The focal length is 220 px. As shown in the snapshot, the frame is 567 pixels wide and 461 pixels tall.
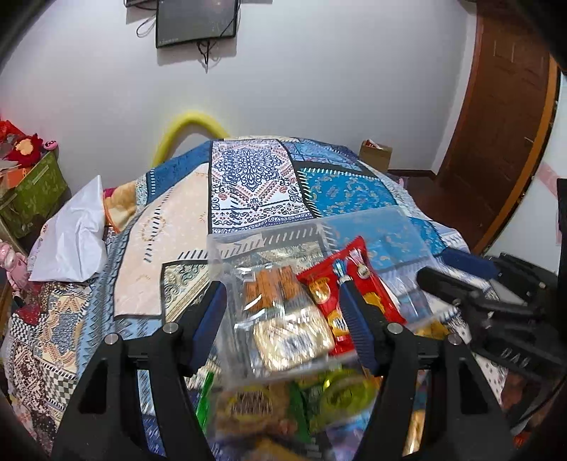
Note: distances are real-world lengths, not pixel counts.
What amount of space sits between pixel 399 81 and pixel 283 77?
83.0cm

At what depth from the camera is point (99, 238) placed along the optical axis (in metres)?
0.497

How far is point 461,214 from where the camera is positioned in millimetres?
1461

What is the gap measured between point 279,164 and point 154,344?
40.7 centimetres

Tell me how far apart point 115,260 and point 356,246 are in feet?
1.272

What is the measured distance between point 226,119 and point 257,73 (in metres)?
0.316

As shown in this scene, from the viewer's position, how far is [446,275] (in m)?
0.113

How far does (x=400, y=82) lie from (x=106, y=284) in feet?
5.824

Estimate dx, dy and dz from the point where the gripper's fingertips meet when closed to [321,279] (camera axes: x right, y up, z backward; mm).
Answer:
(43, -24, -113)

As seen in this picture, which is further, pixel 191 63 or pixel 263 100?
pixel 263 100

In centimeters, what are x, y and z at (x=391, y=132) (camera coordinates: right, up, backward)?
(81.6, 73.5, -140.4)

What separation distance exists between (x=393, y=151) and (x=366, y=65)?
0.776 m

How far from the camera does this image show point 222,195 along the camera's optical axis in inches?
14.55

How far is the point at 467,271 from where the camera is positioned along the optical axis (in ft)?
0.446

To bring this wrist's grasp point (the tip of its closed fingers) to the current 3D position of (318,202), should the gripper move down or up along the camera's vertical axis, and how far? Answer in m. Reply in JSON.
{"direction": "up", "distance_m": 0.084}

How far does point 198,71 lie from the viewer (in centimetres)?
84.1

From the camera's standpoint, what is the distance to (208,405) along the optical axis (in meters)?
0.140

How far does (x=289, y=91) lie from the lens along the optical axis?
1056mm

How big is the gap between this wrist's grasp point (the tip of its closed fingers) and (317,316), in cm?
10.4

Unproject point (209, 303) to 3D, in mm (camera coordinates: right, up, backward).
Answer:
(-35, -35, -94)

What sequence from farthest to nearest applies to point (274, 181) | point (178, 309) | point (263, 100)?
point (263, 100)
point (274, 181)
point (178, 309)

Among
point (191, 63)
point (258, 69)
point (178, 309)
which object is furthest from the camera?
point (258, 69)

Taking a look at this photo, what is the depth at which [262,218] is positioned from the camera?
35.3 cm

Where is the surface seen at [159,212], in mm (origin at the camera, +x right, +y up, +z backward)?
(-223, 29, -344)

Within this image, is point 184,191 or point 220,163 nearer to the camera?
point 184,191

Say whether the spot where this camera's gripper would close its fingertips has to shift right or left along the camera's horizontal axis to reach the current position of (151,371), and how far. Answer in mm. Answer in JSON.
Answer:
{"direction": "left", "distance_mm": 42}
